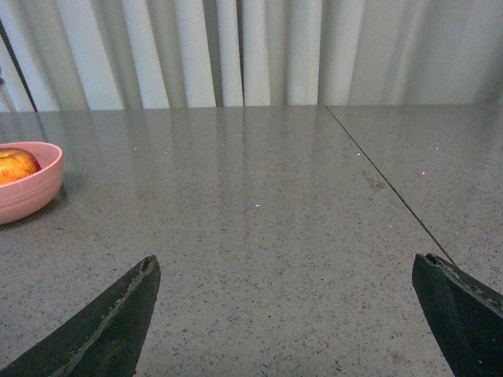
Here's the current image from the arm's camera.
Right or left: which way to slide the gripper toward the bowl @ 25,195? left
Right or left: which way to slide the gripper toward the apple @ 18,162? left
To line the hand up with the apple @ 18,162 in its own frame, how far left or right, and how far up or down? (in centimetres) left: 26.3 cm, down: 7.1 cm
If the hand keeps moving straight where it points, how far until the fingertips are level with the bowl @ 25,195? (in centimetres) 18.5 cm
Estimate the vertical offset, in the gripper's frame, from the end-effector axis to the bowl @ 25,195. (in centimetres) down: 8.6 cm
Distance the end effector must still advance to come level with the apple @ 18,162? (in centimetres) 23.1 cm
